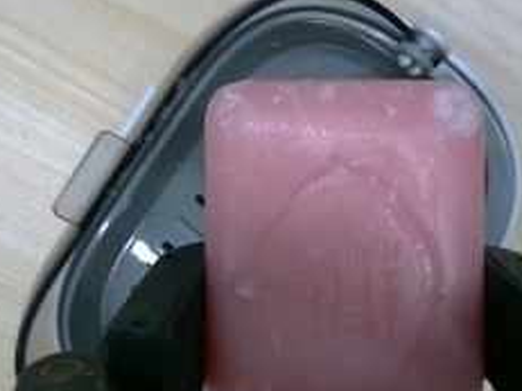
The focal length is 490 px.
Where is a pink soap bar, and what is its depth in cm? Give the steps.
Pixel: (346, 159)
Edges: (206, 282), (482, 282)
Span in pixels = 482 - 206 = 276 px
Real span ≈ 4.8 cm
Depth = focal length * real span / span in pixels = 490 * 4.8 / 276 = 8.5 cm
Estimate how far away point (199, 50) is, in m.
0.123
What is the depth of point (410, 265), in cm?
8.3
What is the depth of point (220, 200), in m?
0.084
